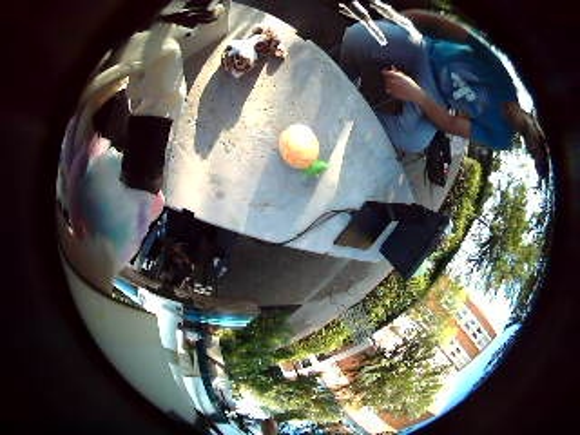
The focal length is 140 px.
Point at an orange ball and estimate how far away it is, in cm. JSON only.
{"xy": [299, 147], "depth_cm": 27.6}
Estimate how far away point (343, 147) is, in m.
0.41
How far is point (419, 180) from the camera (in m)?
1.80
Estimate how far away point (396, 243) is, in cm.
78.3
